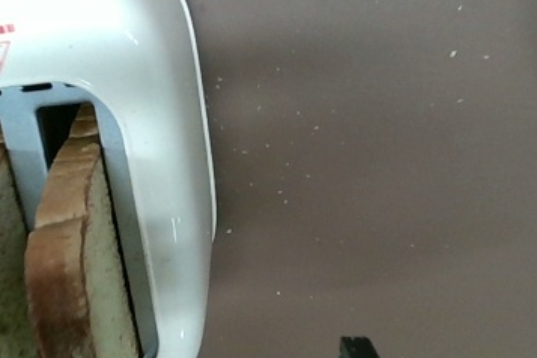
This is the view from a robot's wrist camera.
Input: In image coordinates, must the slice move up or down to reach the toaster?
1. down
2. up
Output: 2. up
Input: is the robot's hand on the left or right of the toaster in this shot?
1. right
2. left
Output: 1. right
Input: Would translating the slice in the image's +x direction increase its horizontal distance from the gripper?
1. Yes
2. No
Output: 2. No
